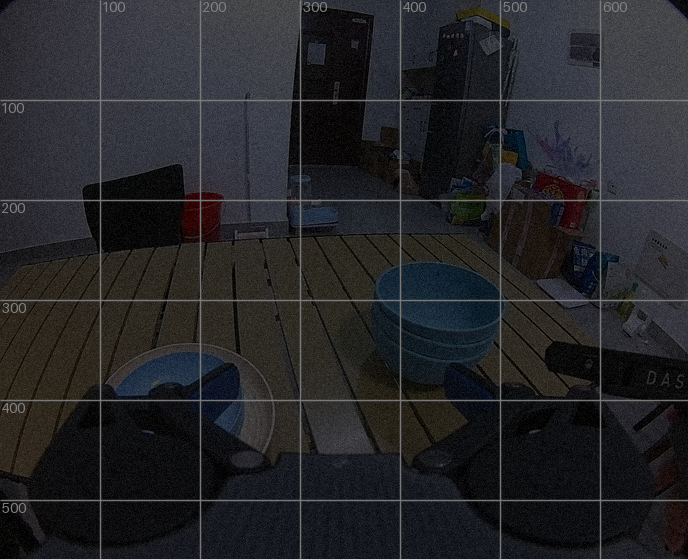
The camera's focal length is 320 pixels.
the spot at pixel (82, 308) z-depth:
39.1 centimetres
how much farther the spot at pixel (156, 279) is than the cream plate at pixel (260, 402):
19.4 centimetres
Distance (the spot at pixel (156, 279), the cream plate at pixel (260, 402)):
33.8 centimetres
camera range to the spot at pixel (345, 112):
360.9 centimetres
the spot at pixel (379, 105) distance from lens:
365.4 centimetres
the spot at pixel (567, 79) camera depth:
160.6 centimetres
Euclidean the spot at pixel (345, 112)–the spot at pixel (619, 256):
339.9 centimetres
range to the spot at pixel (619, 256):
153.4 centimetres
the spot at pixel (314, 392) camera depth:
33.3 centimetres
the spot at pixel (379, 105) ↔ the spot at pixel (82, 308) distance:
413.5 centimetres
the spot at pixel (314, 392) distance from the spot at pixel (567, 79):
272.4 centimetres
